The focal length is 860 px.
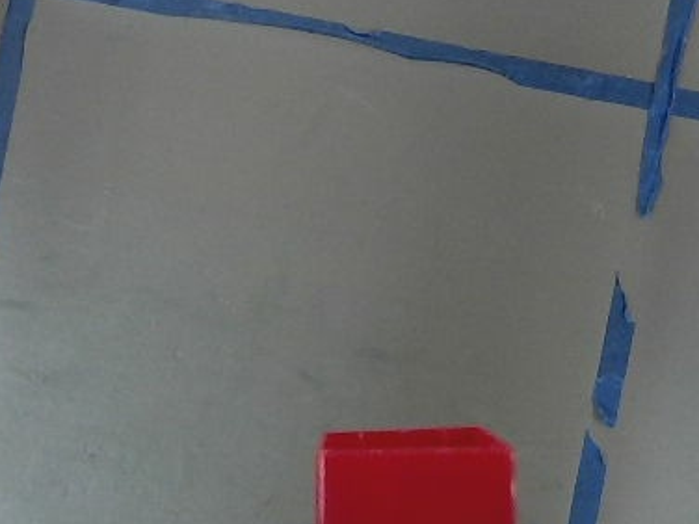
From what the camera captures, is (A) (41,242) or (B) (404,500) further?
(A) (41,242)

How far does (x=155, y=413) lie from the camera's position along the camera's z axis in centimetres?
31.9

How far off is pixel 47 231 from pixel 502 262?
16.8 cm

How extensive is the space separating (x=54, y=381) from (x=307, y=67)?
0.149m

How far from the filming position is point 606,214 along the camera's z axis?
31.3 centimetres

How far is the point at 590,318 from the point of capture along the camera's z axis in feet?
1.029

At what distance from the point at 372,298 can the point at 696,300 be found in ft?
0.383

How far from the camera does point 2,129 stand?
0.319 meters

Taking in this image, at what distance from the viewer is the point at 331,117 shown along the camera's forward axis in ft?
1.035

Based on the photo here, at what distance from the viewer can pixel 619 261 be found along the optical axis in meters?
0.313

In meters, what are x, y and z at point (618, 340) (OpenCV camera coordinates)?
(0.097, 0.029, 0.314)

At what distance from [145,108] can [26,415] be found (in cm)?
12.2

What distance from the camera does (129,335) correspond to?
0.319 metres

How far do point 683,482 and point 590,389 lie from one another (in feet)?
0.157

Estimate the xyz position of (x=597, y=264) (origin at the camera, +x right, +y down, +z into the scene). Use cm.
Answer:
(9.0, 0.1, 31.3)

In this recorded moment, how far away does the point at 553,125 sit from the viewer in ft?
1.027

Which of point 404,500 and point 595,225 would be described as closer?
point 404,500

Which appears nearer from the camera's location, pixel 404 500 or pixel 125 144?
pixel 404 500

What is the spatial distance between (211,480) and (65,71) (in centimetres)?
16.0

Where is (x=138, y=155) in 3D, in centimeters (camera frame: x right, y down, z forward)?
(-7.7, -3.9, 31.8)

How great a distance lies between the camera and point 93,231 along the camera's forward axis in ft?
1.045
